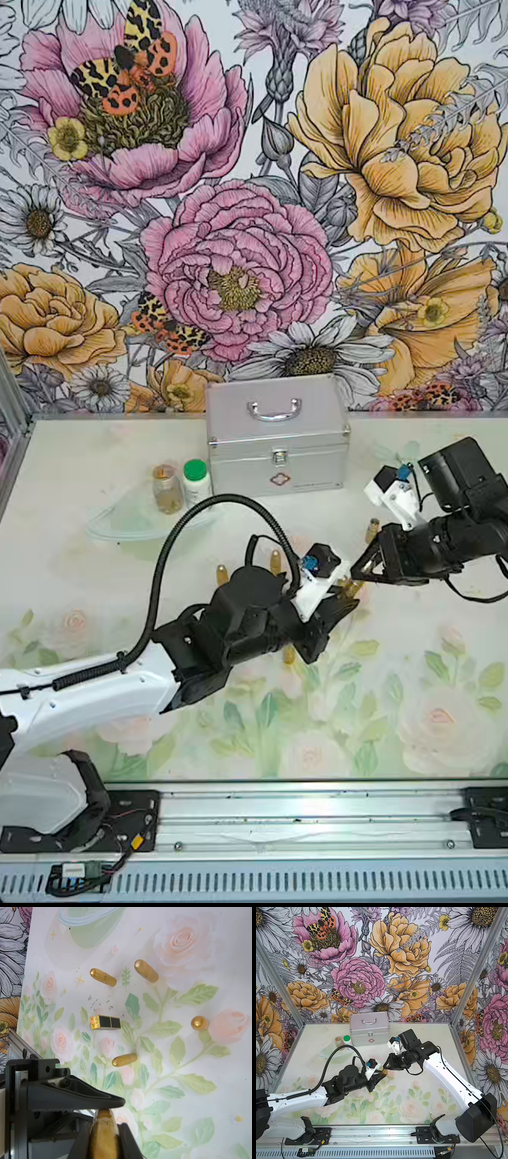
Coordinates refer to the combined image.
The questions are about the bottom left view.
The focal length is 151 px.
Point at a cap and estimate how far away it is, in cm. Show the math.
Position in the image: (104, 1148)
Opposite edges: (89, 1140), (118, 1140)
Span in pixels = 118 − 89 = 29 px
True span ≈ 1.5 cm
Distance from the camera = focal length × true span / span in pixels = 151 × 1.5 / 29 = 7.8 cm
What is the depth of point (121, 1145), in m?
0.078
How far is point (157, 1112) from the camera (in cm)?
30.0
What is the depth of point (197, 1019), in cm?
19.0
